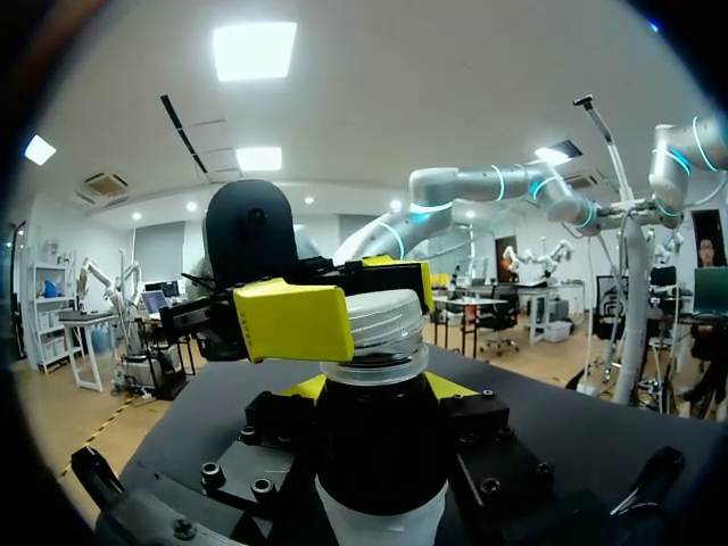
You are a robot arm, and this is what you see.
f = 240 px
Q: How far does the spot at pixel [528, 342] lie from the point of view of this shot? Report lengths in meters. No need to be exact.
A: Roughly 3.0 meters.
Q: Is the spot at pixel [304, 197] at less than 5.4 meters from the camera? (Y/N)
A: Y.
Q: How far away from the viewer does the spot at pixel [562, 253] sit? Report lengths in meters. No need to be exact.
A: Approximately 3.2 meters.
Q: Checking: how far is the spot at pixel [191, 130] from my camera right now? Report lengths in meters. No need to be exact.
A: It's about 1.3 meters away.
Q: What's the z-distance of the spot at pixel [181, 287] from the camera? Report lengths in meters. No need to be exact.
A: 3.2 meters.
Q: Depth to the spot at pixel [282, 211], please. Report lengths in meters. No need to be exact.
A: Its depth is about 0.2 meters.
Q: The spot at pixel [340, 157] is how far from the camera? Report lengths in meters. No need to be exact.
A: Roughly 2.3 meters from the viewpoint.
